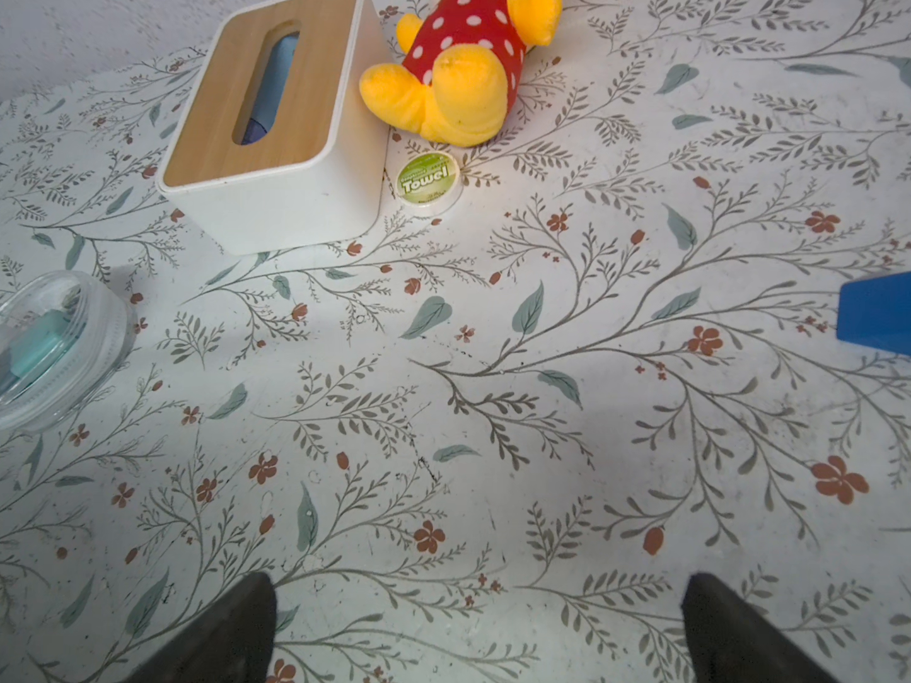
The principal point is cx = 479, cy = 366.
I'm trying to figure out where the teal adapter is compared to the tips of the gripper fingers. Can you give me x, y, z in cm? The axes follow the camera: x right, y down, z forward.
(-28.2, -5.7, 17.0)
